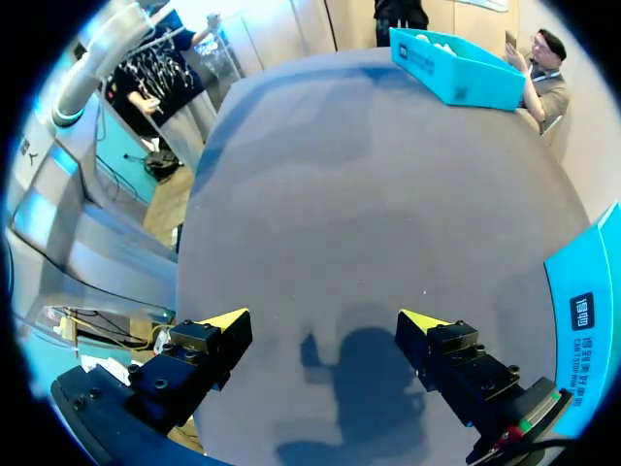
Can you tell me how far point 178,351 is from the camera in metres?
0.055

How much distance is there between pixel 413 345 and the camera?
81 mm

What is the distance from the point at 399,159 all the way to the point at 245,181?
0.933 ft

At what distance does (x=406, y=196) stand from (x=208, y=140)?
542 millimetres

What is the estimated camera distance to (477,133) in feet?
1.008

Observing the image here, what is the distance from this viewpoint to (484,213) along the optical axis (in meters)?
0.246

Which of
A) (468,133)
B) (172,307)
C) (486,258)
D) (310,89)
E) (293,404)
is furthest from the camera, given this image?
(172,307)

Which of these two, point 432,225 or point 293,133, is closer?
point 432,225

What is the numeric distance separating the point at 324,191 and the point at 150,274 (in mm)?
601

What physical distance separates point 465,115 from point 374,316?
0.490 metres

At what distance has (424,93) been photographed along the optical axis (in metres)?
0.385

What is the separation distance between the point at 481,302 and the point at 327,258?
0.733 feet

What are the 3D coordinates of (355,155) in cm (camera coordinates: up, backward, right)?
(14.4, -33.1, 5.4)

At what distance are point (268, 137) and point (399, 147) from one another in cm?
27.8

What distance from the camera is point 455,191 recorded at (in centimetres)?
26.9

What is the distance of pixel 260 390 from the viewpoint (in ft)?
0.698

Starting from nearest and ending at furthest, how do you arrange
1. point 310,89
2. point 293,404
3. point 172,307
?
1. point 293,404
2. point 310,89
3. point 172,307

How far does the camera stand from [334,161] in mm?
334

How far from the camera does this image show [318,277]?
26.3 cm

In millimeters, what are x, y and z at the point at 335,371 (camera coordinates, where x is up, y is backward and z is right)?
(-161, -211, 13)

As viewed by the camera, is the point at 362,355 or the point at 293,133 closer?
the point at 362,355

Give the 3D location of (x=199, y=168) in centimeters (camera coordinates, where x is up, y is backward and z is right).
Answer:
(17.7, -42.1, -31.3)

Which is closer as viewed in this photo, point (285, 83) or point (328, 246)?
point (328, 246)
